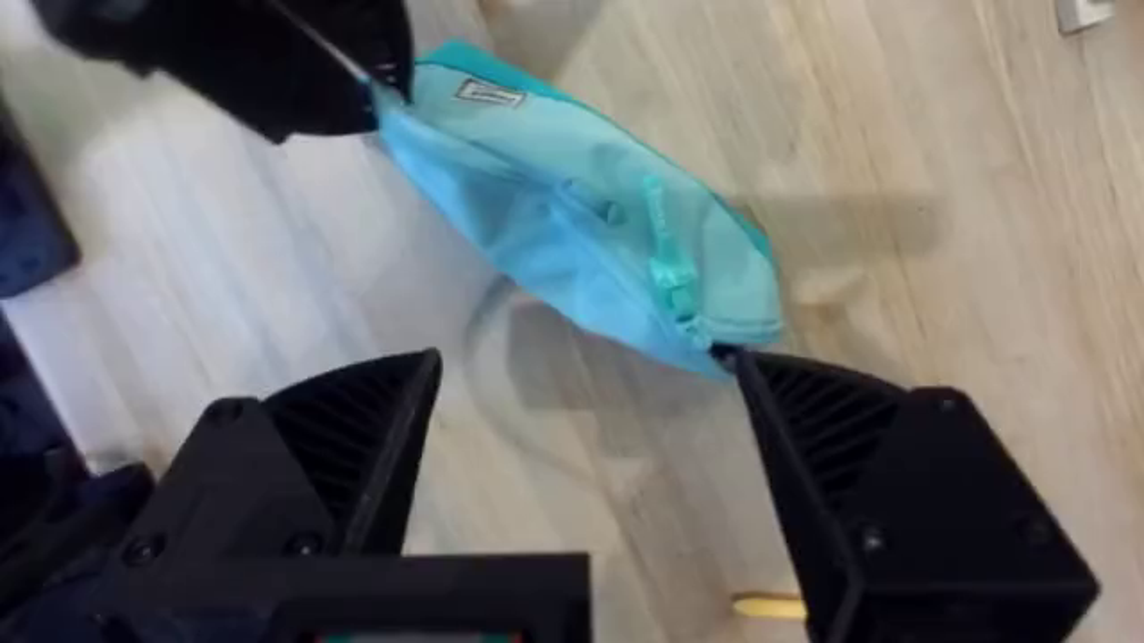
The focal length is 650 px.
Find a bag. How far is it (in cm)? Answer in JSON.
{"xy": [585, 215], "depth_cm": 28.8}
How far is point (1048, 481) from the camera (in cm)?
35.8
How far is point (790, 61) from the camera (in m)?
0.340
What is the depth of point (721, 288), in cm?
29.5
